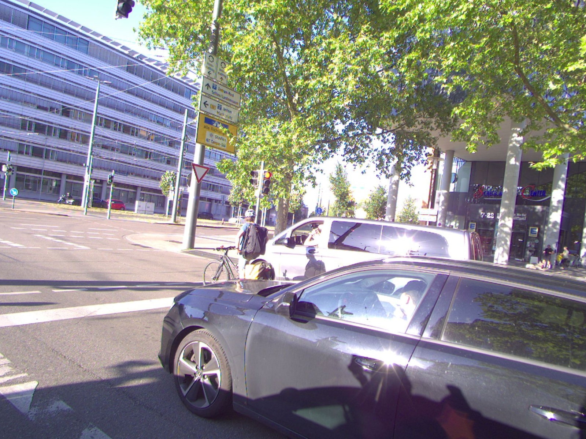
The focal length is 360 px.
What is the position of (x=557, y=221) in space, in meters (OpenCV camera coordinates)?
(19.89, 0.14, 26.43)

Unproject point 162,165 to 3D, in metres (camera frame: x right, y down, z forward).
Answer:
(-24.13, -9.63, 68.49)

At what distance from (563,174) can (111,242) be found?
99.1 feet

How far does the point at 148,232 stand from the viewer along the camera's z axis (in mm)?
22401

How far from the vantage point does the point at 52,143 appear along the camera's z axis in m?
54.3

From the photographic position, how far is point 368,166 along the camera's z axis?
17638mm

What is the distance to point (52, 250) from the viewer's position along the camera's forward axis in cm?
1040

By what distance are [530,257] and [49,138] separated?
203 ft

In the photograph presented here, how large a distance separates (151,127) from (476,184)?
54276 mm

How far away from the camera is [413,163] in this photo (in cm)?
2237

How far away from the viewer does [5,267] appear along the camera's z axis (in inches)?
290

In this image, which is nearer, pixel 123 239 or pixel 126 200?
pixel 123 239

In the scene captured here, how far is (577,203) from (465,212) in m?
9.57

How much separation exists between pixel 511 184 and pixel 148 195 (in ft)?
201

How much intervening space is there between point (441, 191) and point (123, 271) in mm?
32287

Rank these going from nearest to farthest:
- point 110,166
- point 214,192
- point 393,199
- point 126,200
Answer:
point 393,199, point 110,166, point 126,200, point 214,192

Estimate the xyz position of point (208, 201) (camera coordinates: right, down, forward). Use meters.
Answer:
(-18.54, -3.84, 80.65)

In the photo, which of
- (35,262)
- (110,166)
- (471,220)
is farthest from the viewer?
(110,166)

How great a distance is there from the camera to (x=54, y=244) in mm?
11731

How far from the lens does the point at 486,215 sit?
109 ft

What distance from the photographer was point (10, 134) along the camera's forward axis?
5064 centimetres

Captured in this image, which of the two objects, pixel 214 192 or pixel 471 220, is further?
pixel 214 192

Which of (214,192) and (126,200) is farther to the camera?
(214,192)
